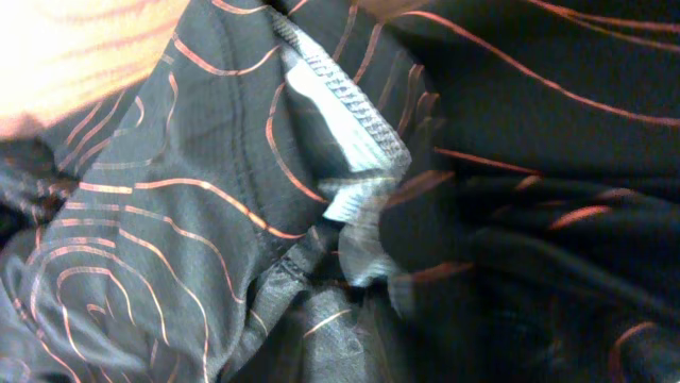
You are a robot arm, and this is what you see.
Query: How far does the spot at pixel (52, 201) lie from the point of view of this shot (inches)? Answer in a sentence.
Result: From the lens, the spot at pixel (52, 201) is about 7.4in away.
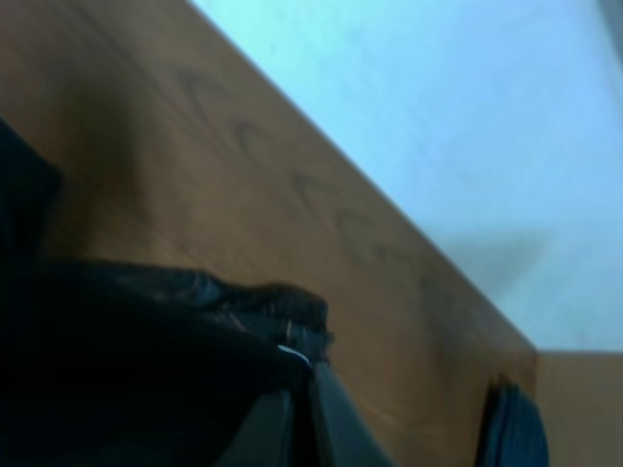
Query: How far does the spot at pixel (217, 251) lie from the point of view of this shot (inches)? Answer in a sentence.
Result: From the lens, the spot at pixel (217, 251) is about 19.3in away.
